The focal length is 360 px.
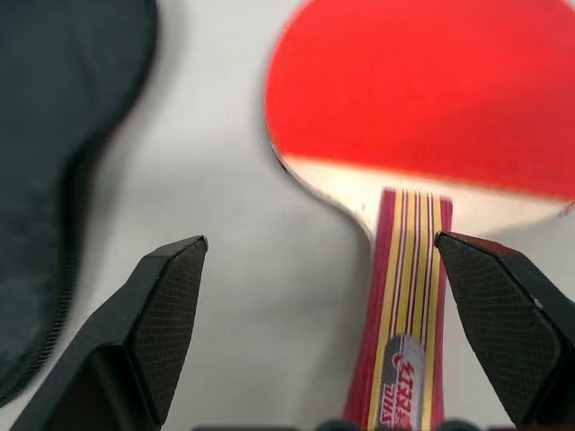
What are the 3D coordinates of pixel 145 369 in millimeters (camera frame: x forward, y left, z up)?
(64, 25, -28)

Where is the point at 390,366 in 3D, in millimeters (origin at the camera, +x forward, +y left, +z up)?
(113, -34, -49)

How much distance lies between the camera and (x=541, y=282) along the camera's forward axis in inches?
2.77

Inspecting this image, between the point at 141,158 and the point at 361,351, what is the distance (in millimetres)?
136

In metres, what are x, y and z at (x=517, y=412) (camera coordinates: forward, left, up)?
(0.069, -0.046, -0.039)

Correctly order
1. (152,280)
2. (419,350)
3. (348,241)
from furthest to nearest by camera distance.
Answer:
(348,241) > (419,350) > (152,280)

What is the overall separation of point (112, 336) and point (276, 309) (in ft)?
0.28

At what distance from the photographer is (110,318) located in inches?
2.48

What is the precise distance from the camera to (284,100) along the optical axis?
17.3 centimetres

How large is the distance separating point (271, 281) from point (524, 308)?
9.3cm

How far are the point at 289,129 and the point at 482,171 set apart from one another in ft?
0.28

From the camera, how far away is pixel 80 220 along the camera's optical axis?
0.544 feet

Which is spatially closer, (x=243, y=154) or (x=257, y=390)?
(x=257, y=390)

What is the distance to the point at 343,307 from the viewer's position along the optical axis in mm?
139

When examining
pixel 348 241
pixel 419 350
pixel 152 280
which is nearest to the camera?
pixel 152 280

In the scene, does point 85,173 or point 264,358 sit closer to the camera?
point 264,358

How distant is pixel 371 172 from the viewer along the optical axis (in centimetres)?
15.3

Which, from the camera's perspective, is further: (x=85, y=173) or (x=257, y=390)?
(x=85, y=173)

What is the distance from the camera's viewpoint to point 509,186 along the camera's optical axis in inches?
5.71

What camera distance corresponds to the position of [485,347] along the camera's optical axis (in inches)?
3.15

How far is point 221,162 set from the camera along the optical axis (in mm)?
172

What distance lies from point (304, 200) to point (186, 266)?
0.267 feet

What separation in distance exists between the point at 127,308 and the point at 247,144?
0.402ft
